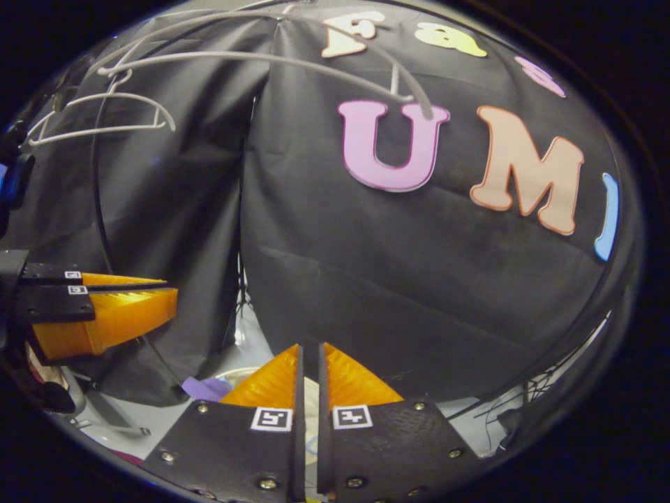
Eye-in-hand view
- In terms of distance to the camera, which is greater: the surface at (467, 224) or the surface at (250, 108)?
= surface at (250, 108)
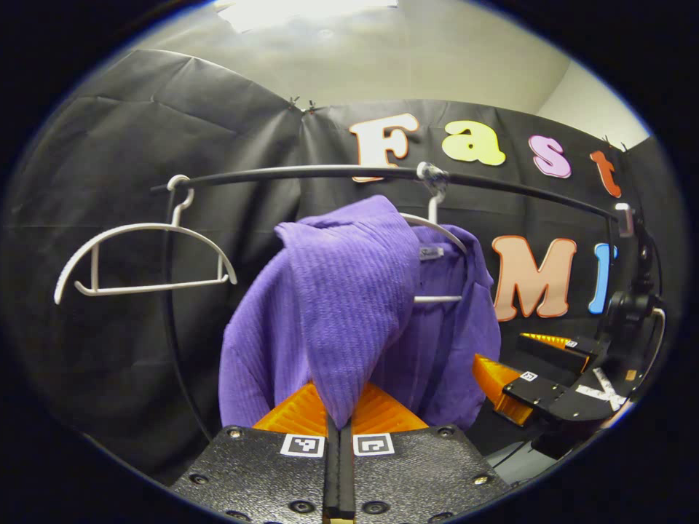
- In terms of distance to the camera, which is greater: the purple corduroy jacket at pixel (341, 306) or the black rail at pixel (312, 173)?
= black rail
